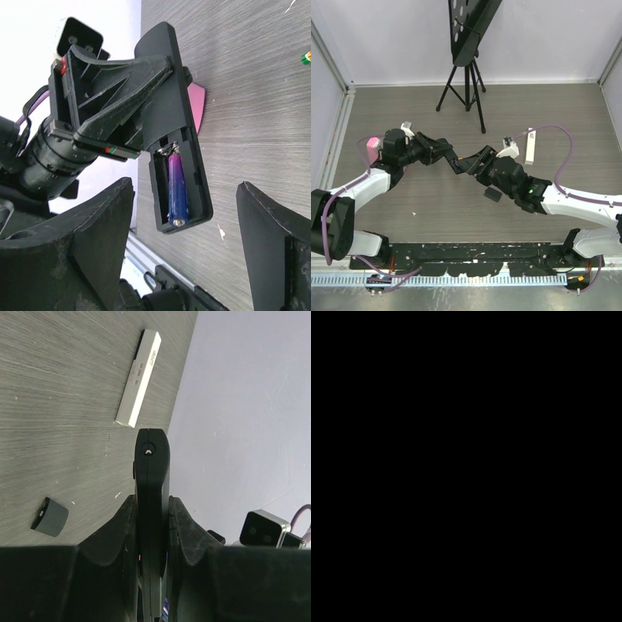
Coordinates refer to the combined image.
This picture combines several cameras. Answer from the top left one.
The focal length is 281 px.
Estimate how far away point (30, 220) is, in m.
0.269
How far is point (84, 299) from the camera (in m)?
0.082
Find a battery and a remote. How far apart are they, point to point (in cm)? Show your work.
Battery: pixel (176, 187), depth ≈ 15.5 cm
Remote: pixel (173, 123), depth ≈ 17.2 cm
Difference across the image ≈ 3.8 cm
Depth difference = 17.2 − 15.5 = 1.7 cm
Distance = √(difference across the image² + depth difference²) = √(3.8² + 1.7²) = 4.2 cm
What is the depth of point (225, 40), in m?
0.384
